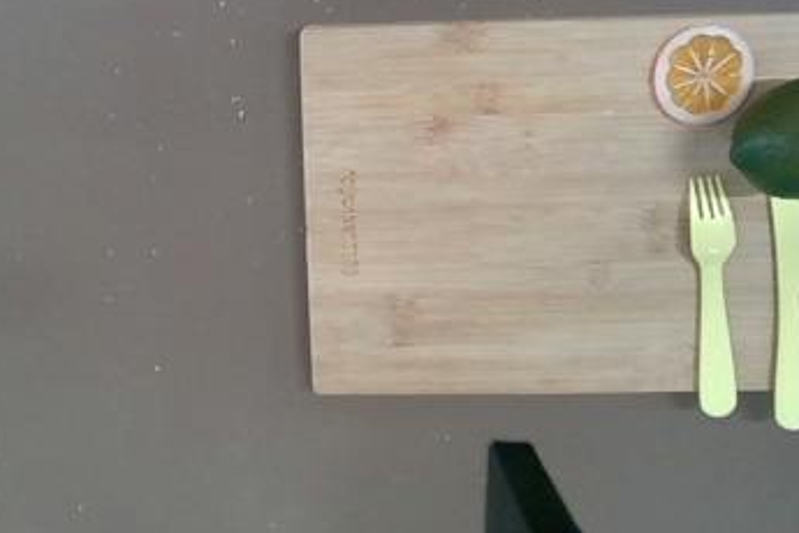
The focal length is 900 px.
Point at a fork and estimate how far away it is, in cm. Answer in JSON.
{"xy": [714, 235], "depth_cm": 52.9}
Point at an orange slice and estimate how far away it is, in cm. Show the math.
Location: (705, 63)
Edge pixels: (654, 74), (753, 74)
Size in the image = 753 − 654 = 99 px
Actual size ≈ 5.6 cm
Distance from the camera = focal length × actual size / size in the image = 900 × 5.6 / 99 = 50.9 cm
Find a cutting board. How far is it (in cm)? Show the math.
Location: (499, 168)
Edge pixels: (586, 20), (593, 391)
Size in the image = √((593 − 586)² + (391 − 20)²) = 371 px
Actual size ≈ 23.6 cm
Distance from the camera = focal length × actual size / size in the image = 900 × 23.6 / 371 = 57.3 cm
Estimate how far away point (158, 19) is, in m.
0.547
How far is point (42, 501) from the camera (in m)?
0.633
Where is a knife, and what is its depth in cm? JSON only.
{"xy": [790, 225], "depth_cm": 53.2}
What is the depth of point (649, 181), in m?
0.535
